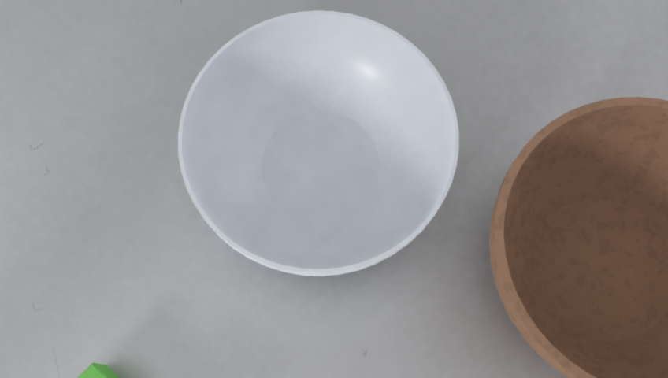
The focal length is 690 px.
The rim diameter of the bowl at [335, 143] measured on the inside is 99 mm.
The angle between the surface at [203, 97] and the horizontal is 77 deg.
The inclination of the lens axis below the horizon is 73 deg.
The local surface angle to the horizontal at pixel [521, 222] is 50 deg.
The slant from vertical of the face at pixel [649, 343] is 46 deg.
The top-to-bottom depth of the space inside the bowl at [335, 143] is 34 mm.
